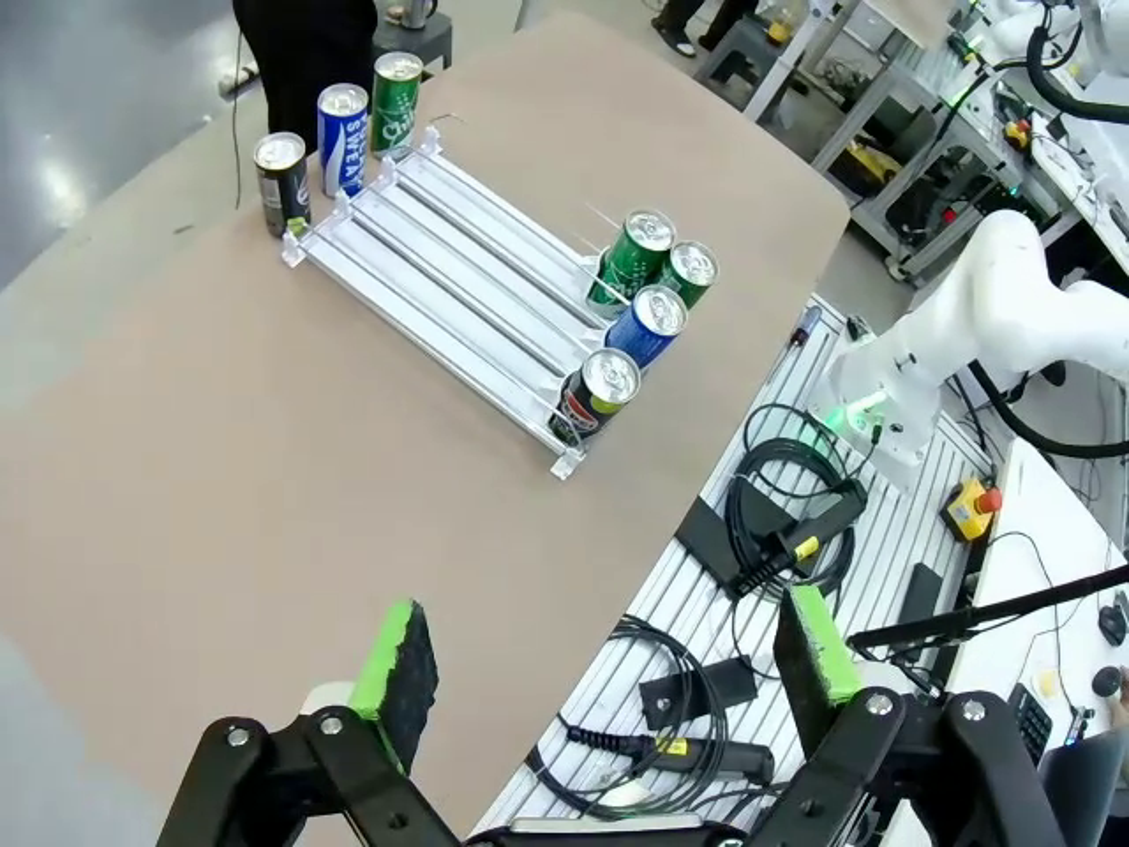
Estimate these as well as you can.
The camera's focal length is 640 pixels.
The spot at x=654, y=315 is 14.5 cm above the tabletop.
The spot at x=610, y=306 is 3.0 cm above the tabletop.
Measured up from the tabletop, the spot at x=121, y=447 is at 0.0 cm.
